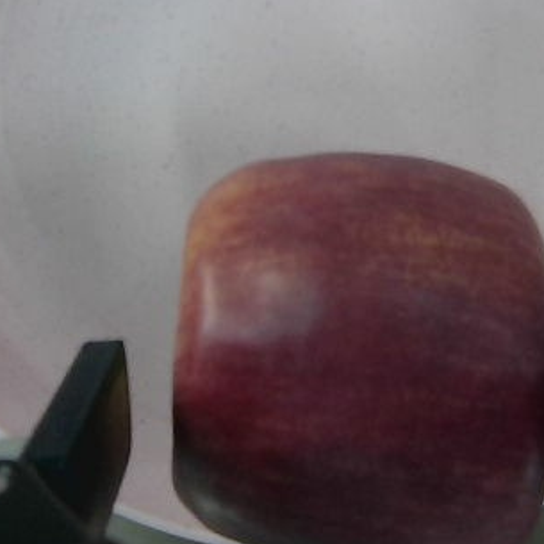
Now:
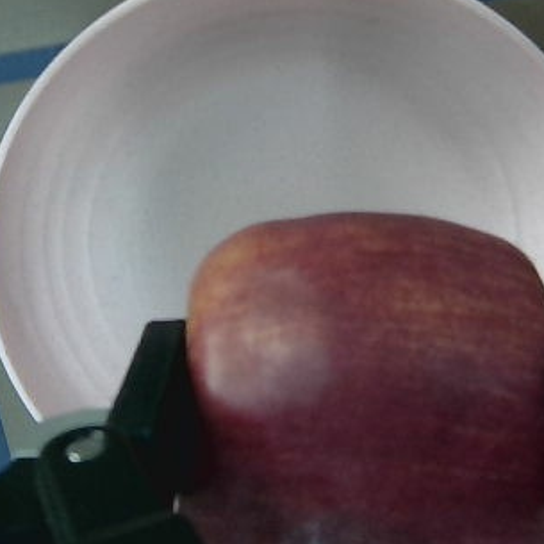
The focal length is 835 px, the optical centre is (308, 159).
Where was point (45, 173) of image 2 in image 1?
out of view
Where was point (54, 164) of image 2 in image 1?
out of view
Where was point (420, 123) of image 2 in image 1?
out of view
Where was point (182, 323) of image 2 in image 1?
on the gripper
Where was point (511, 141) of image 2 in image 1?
out of view
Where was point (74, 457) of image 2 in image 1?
on the gripper
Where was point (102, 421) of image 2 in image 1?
on the gripper
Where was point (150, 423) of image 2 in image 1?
on the gripper
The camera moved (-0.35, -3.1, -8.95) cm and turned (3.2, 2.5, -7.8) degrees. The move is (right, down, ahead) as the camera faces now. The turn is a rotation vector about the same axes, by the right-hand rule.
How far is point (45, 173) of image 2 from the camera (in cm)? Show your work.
Same point in image 1: out of view, so can't triangulate
Estimated depth: about 25.6 cm
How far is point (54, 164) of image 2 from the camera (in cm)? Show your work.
Same point in image 1: out of view, so can't triangulate
Estimated depth: about 25.6 cm
